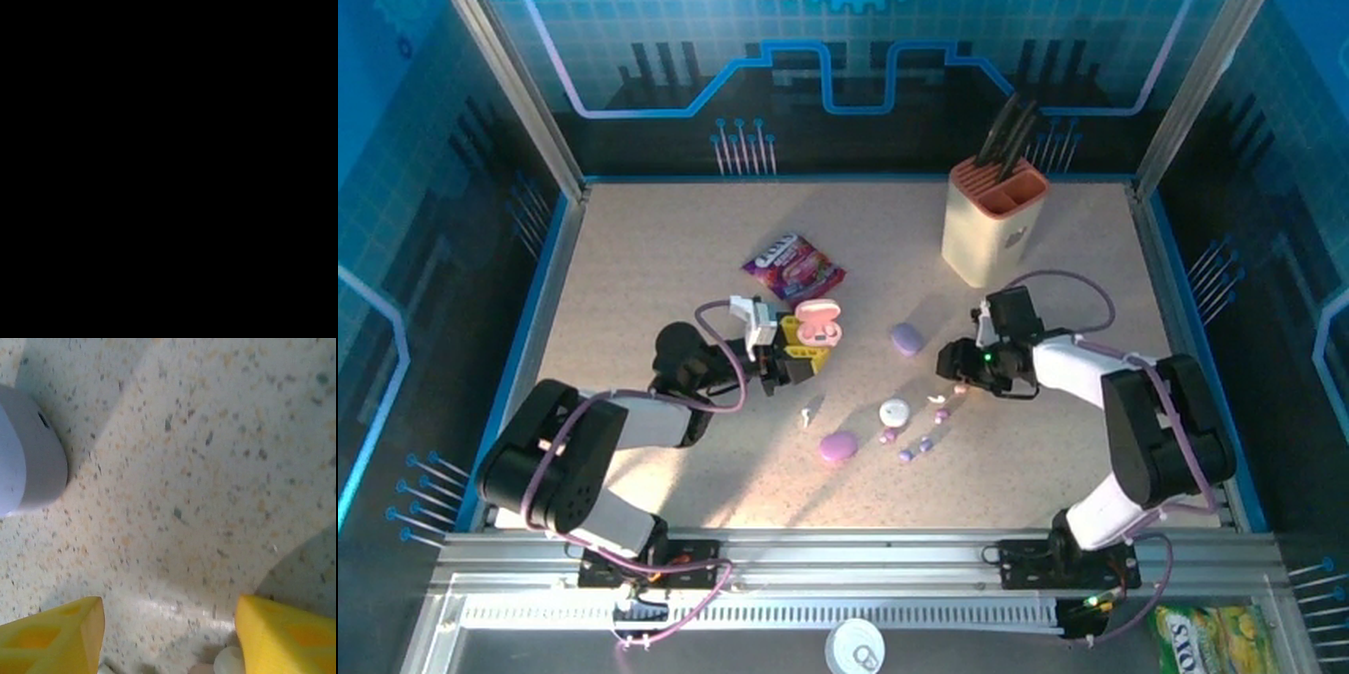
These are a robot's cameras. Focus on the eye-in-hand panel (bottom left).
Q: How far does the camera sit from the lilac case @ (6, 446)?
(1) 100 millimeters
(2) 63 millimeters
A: (1)
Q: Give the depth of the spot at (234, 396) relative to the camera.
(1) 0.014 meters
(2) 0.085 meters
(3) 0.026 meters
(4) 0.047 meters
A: (2)
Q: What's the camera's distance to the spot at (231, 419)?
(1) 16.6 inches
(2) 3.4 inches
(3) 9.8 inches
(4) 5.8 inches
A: (2)
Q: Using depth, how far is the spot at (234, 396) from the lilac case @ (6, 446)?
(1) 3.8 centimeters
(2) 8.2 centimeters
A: (2)
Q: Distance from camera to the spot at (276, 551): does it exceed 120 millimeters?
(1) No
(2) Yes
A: (1)
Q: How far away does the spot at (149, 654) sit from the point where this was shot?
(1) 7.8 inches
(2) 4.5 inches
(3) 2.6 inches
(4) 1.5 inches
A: (2)
